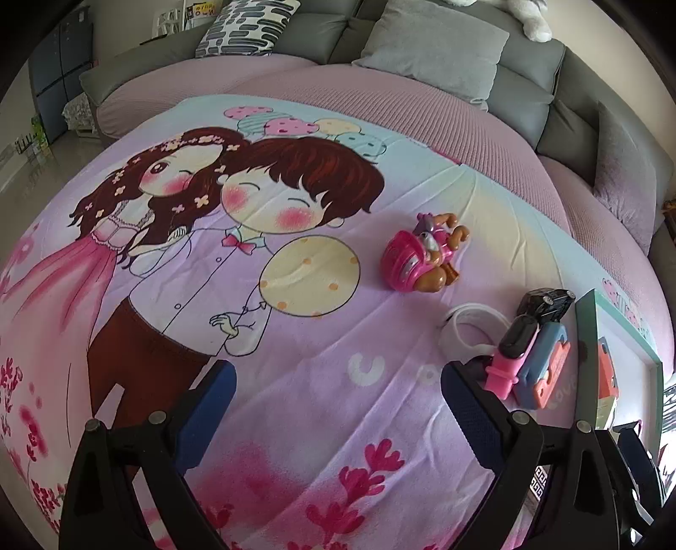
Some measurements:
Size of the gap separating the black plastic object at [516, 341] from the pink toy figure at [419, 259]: 4.7 centimeters
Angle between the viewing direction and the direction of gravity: 34°
